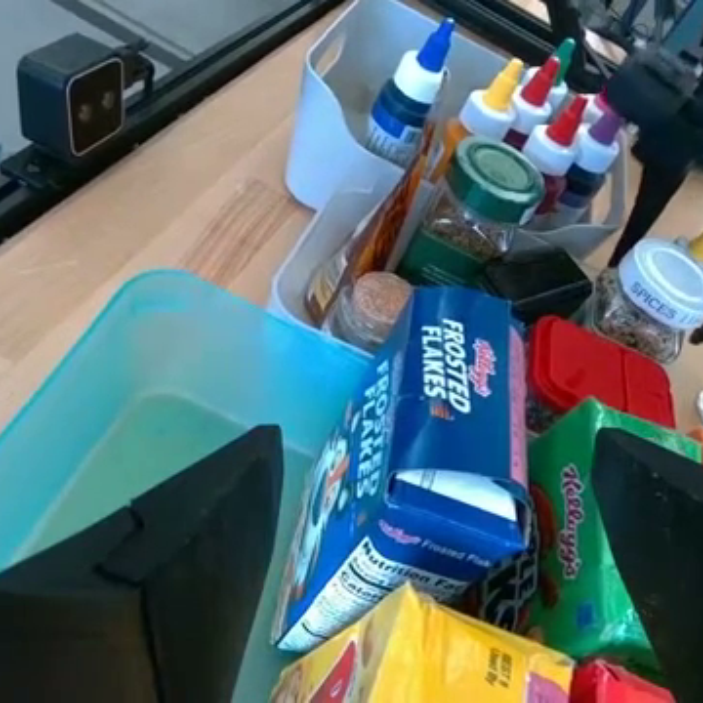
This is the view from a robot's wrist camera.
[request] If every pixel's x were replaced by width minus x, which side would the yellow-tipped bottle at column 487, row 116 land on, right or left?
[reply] left
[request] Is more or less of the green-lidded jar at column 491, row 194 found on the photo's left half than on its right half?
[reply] less
